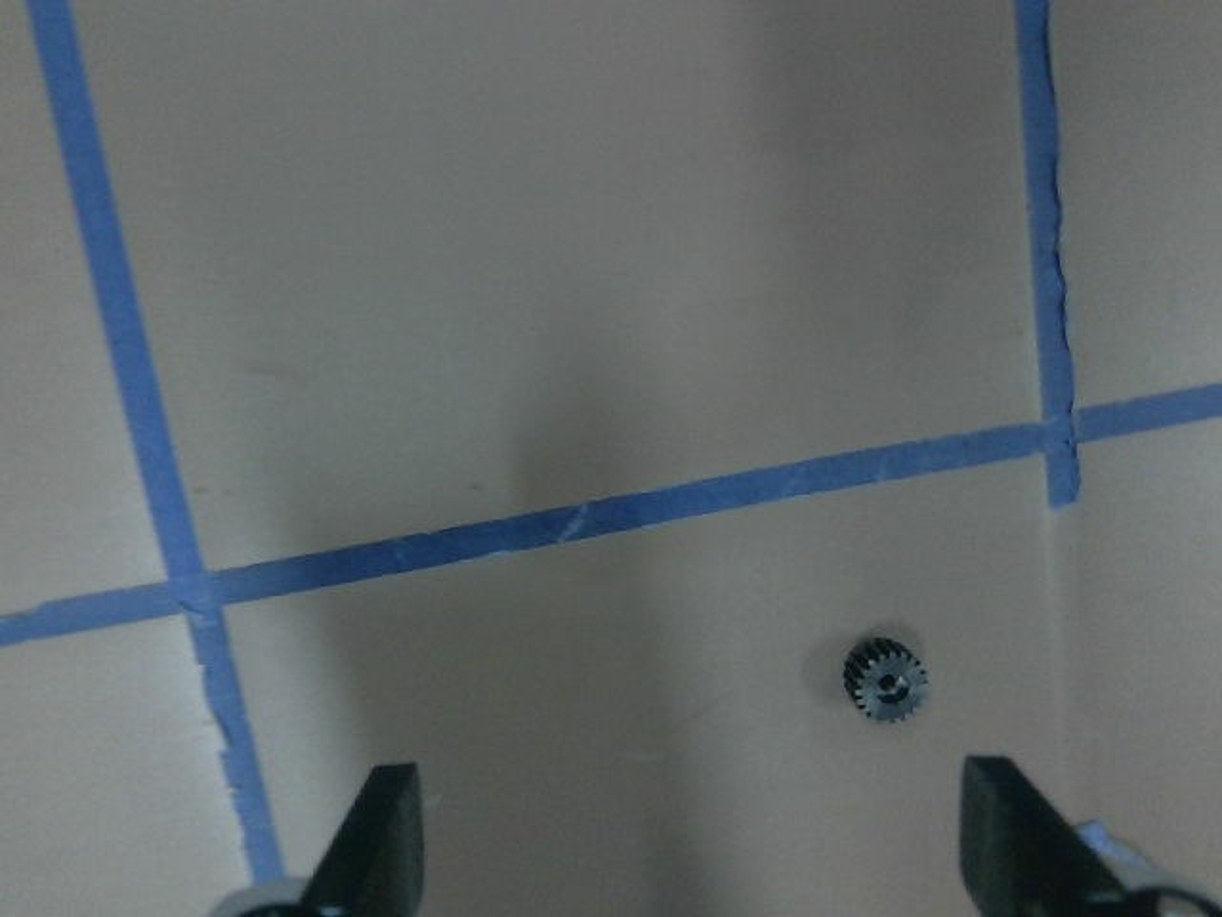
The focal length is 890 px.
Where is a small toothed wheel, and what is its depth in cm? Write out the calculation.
Pixel: (884, 677)
Opposite edges: (857, 706), (909, 654)
Size in the image = √((909 - 857)² + (706 - 654)²) = 74 px
Physical size ≈ 2.1 cm
Depth = focal length × physical size / size in the image = 890 × 2.1 / 74 = 25.3 cm
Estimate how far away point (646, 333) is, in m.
0.24
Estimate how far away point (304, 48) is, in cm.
21.9
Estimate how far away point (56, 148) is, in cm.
21.9
